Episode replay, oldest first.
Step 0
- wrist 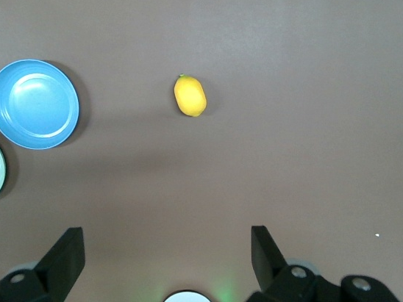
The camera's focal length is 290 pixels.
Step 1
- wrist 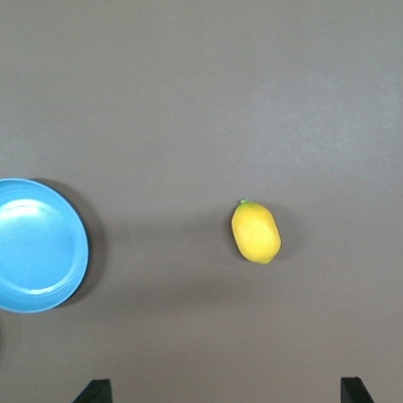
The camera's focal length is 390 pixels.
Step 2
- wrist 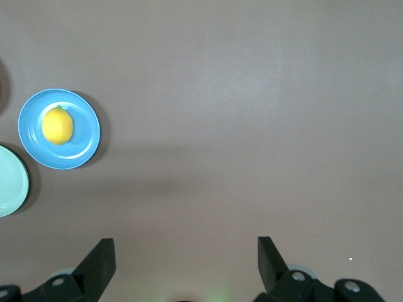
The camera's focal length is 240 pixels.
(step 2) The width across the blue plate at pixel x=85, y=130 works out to 7.9 in.
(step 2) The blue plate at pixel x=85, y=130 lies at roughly 24.1 in from the camera.
